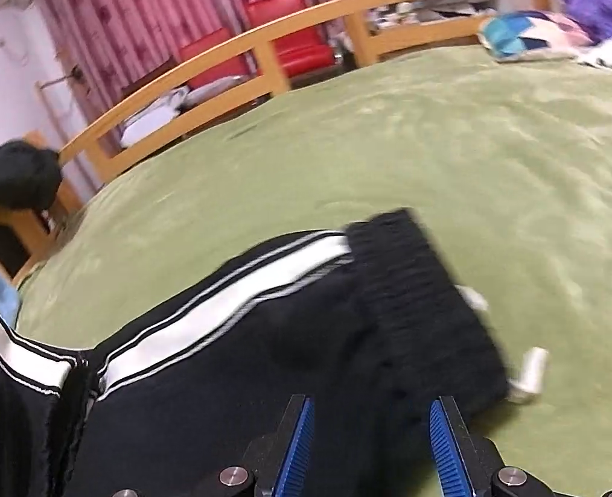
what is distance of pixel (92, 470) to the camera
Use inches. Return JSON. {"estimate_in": 9.1}
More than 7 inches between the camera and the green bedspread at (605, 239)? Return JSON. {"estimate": true}
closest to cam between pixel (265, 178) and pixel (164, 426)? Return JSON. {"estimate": "pixel (164, 426)"}
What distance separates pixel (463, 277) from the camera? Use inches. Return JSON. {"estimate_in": 10.2}
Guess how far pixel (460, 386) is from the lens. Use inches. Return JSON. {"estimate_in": 6.6}
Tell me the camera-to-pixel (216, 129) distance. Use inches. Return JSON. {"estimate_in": 41.9}
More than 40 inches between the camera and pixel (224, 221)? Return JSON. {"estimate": false}
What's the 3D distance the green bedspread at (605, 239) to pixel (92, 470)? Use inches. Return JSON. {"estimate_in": 18.1}
